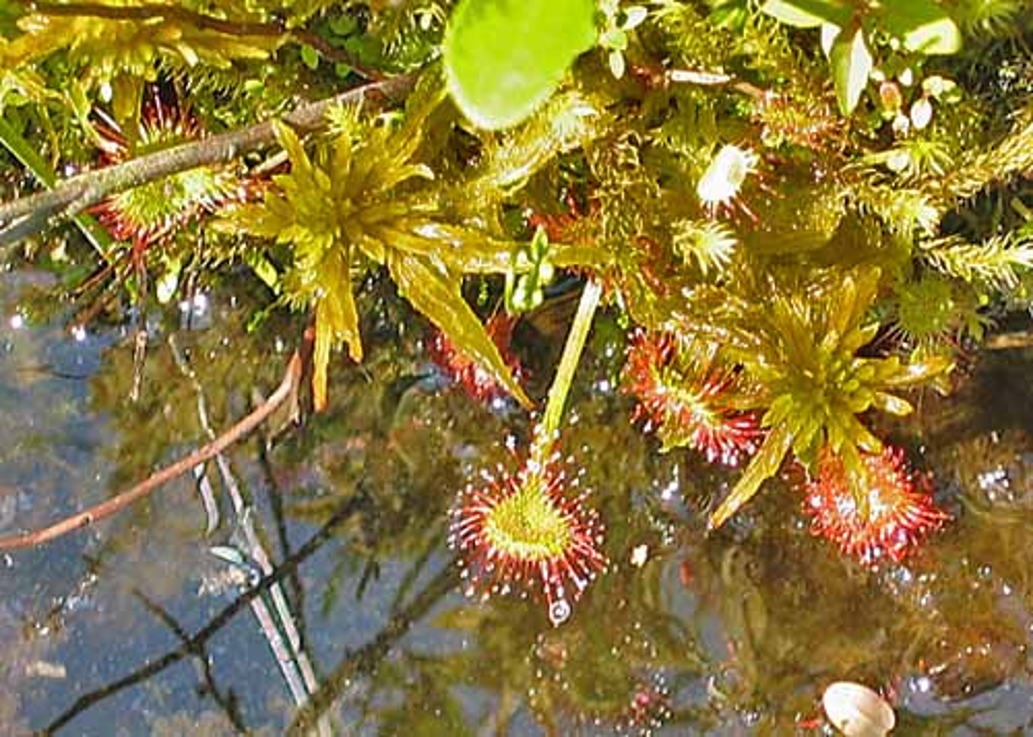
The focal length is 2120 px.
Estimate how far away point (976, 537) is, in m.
0.183
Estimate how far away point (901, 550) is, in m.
0.181
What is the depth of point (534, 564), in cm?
18.2
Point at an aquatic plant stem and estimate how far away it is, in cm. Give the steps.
Location: (567, 370)
Opposite edges: (540, 459), (596, 281)
Apparent size = sqrt((596 - 540)**2 + (459 - 281)**2) = 187 px
Actual size ~ 1.5 cm
Distance from the camera = focal length * actual size / apparent size = 2120 * 1.5 / 187 = 17.0 cm
